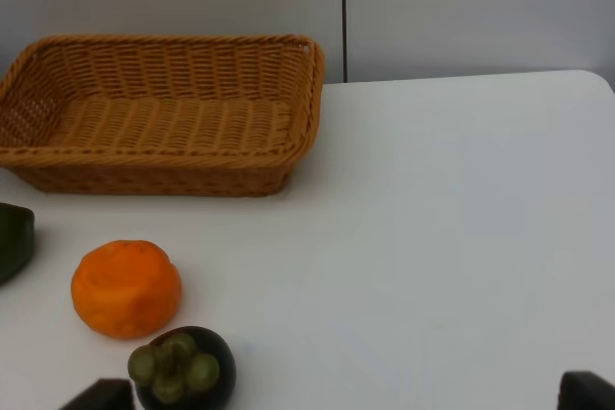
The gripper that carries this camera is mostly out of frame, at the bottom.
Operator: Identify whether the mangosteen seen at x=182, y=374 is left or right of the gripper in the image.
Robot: left
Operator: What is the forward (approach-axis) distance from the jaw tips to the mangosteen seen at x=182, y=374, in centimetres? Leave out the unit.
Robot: 22.0
